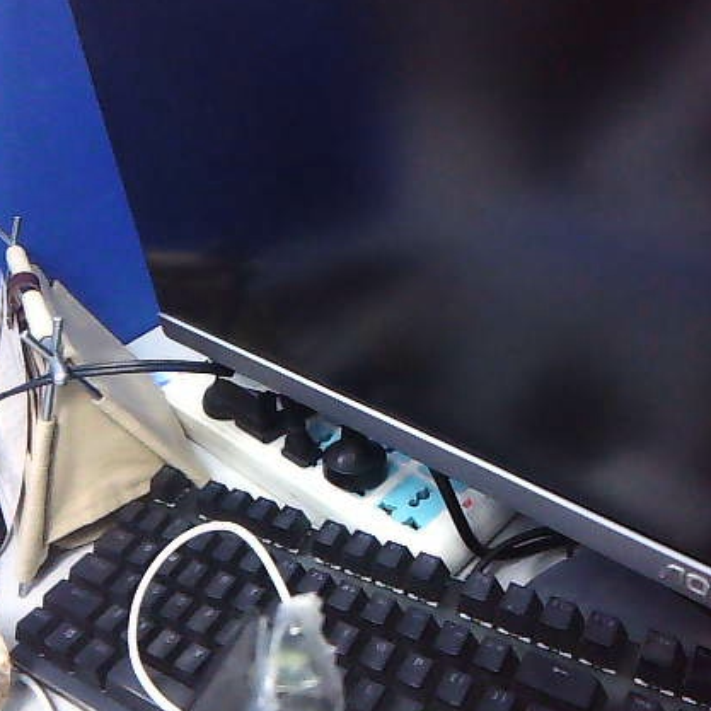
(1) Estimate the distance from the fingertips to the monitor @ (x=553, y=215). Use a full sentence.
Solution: The distance separating the monitor @ (x=553, y=215) from the fingertips is 15.7 cm.
